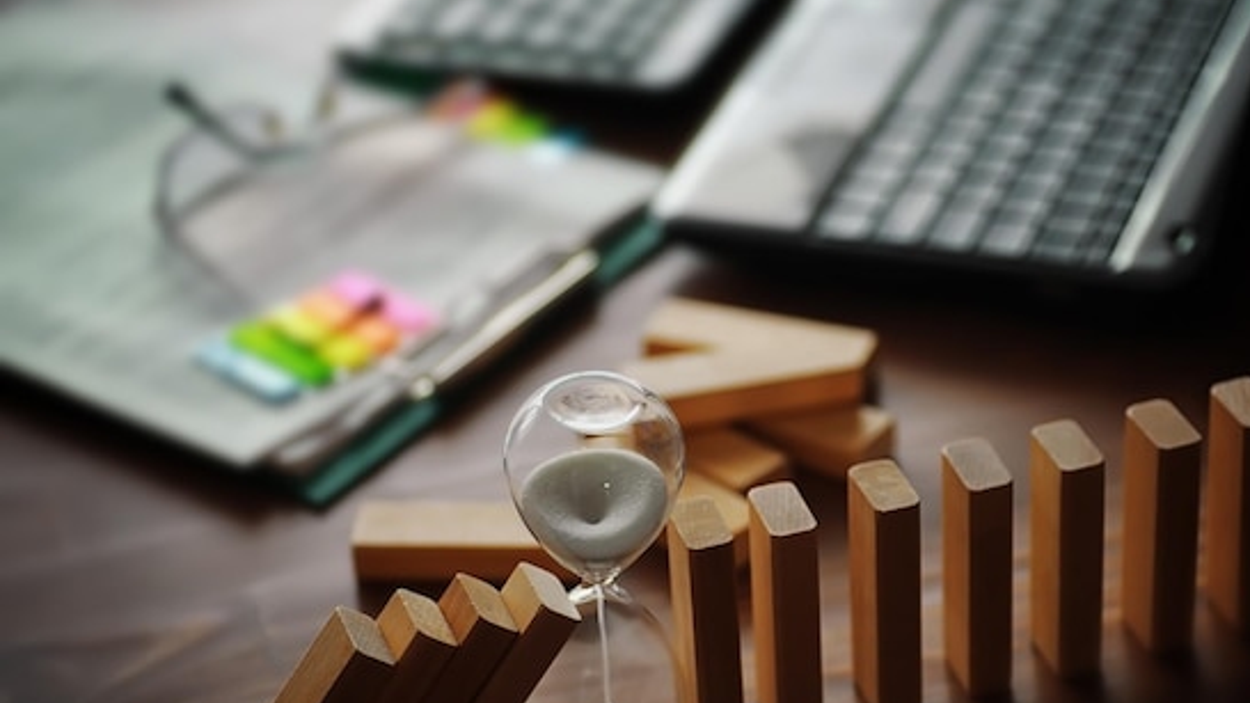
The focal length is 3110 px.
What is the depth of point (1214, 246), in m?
1.011
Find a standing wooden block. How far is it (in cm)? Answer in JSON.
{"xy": [884, 587], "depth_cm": 86.6}
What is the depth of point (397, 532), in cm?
93.7
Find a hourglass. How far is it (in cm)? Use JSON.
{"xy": [600, 532], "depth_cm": 83.2}
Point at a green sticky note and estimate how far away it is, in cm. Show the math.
Position in the image: (282, 351)
Edges: (234, 328), (330, 378)
Size in pixels = sqrt((330 - 234)**2 + (378 - 328)**2) = 108 px
Physical size ~ 3.6 cm
Distance from the camera = focal length * physical size / size in pixels = 3110 * 3.6 / 108 = 103.7 cm
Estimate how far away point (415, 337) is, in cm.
104.6
